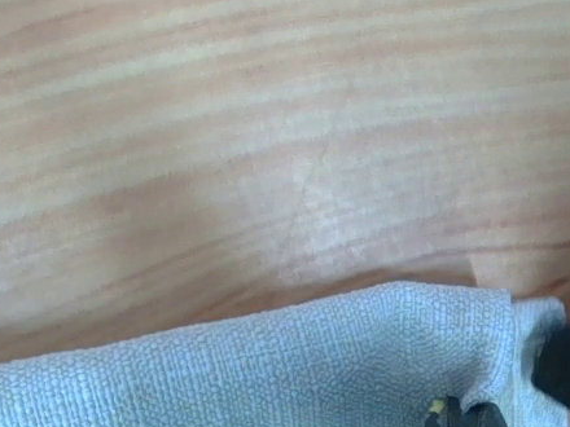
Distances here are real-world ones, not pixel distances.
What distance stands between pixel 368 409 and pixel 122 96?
0.062 m

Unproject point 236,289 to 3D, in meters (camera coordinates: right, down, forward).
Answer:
(-0.007, 0.013, 0.142)

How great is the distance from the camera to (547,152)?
0.491 feet

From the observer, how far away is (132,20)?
0.449ft

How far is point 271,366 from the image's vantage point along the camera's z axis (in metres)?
0.136

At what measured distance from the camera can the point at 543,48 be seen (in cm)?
14.8

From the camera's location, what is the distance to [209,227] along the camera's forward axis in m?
0.141

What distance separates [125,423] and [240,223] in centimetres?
3.6

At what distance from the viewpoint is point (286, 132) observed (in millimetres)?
142

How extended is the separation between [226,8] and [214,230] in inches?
1.35

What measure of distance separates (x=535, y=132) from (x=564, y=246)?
2.2cm

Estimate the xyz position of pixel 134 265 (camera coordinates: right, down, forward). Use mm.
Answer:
(-23, 9, 139)

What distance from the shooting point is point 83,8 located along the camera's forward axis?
0.444ft

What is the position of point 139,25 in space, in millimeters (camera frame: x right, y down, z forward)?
(-21, -28, 137)

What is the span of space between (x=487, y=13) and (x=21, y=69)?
74 mm

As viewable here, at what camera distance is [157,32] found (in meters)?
0.137

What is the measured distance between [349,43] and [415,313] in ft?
0.150

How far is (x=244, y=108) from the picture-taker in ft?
0.460
